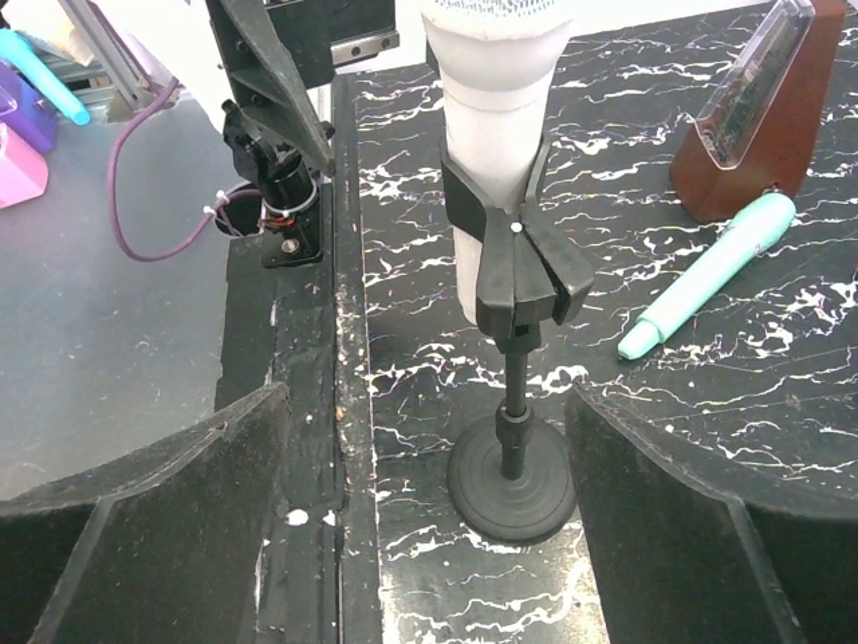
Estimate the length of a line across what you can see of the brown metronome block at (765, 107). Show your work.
True size ≈ 9.8 cm
Edge pixels: (720, 84), (815, 134)
Size in the image = sqrt((815 - 720)^2 + (134 - 84)^2) = 107 px
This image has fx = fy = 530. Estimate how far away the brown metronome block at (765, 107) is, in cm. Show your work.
Depth = focal length * true size / size in the image = 530 * 9.8 / 107 = 48.5 cm
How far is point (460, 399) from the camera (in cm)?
48.4
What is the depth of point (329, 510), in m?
0.449
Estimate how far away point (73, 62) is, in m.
0.855
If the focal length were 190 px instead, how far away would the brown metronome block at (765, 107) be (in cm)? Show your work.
Depth = focal length * true size / size in the image = 190 * 9.8 / 107 = 17.4 cm
